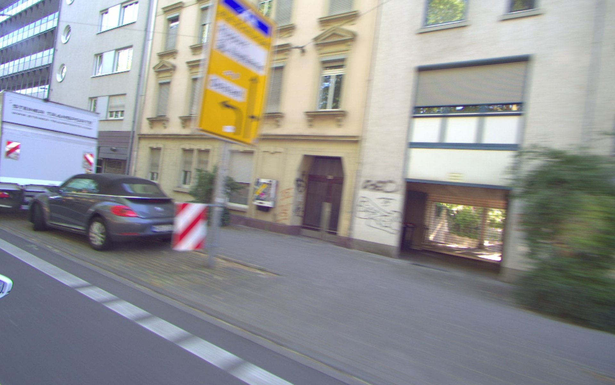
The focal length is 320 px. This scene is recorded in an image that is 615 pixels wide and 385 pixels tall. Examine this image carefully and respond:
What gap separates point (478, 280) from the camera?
317 inches

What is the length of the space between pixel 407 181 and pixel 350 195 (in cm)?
195

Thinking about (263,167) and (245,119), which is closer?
(245,119)

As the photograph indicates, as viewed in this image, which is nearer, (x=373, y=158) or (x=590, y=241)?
(x=590, y=241)

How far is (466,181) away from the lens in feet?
29.4

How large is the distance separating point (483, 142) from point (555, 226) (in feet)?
11.6

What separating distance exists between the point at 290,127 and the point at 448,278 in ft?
24.9

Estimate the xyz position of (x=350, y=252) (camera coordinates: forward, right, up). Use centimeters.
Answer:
(973, 129, -152)

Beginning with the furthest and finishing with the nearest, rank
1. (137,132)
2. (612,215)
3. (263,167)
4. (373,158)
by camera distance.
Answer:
(137,132) → (263,167) → (373,158) → (612,215)

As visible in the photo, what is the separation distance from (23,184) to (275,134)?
776 centimetres

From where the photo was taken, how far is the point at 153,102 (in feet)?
55.7

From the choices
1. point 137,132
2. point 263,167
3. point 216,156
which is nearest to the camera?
point 263,167

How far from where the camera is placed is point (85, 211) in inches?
255

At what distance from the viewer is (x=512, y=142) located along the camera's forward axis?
8.45 metres

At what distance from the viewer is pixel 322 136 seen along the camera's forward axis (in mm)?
11271

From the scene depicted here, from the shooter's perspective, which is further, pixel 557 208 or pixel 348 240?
pixel 348 240

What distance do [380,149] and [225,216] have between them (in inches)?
239

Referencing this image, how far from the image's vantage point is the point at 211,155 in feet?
47.1

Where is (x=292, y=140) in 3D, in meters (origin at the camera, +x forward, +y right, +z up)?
(12.07, -0.62, 2.23)

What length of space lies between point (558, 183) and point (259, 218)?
953 centimetres

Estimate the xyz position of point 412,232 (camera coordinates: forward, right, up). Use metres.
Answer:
(13.26, 4.36, -1.26)

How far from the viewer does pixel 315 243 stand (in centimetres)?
1088

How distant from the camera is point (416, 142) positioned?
970cm
